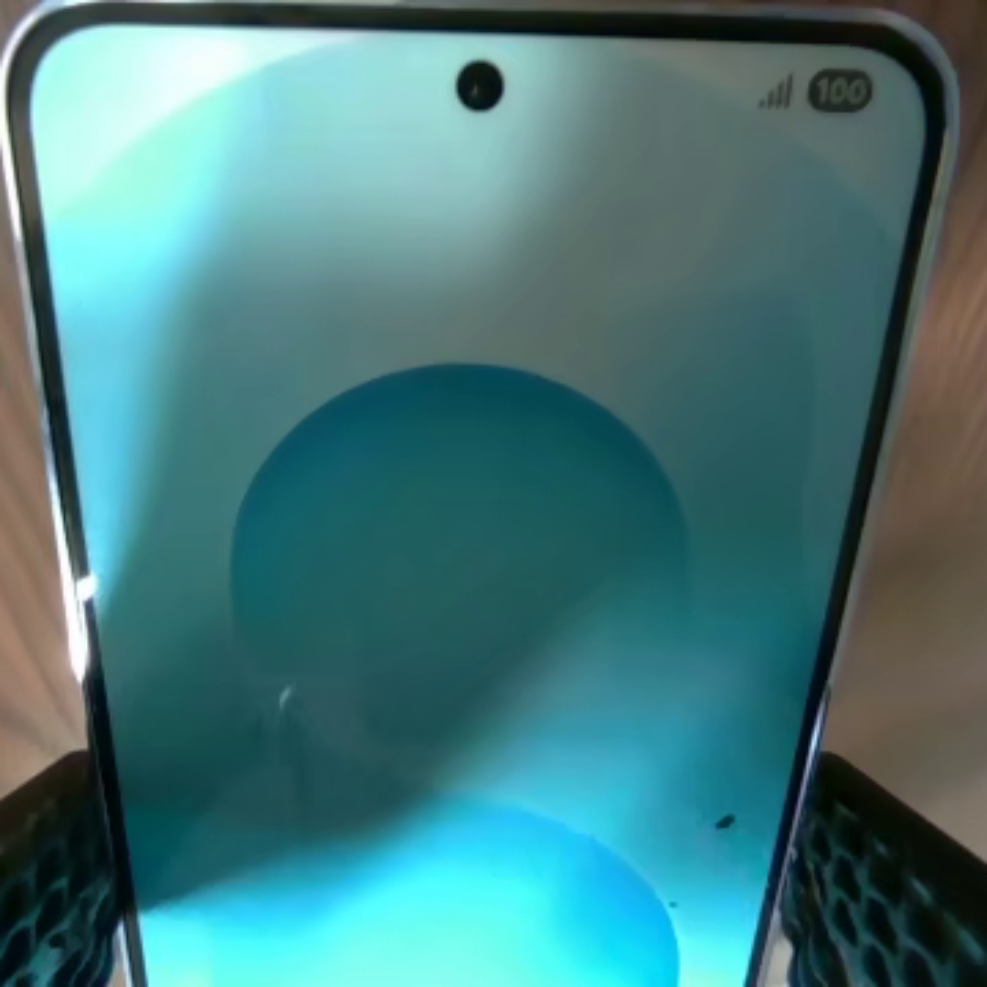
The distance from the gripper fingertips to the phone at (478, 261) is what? The gap is 58 mm.
